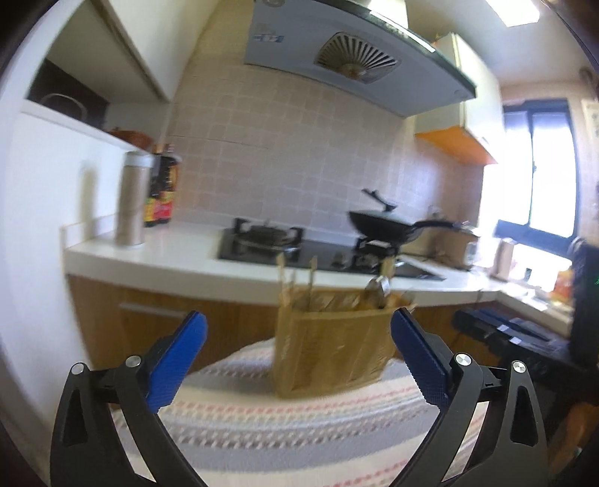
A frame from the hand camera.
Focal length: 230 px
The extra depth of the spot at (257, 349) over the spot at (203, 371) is 8.8 cm.
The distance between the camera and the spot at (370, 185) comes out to 108.5 cm.
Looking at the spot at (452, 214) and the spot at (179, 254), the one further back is the spot at (452, 214).
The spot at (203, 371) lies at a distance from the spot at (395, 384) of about 30.6 cm.
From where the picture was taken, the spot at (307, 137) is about 94.7 cm away.
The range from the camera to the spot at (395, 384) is 31.0 cm.
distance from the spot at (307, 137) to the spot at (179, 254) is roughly 77.9 cm
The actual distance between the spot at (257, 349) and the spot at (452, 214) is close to 149.9 cm.
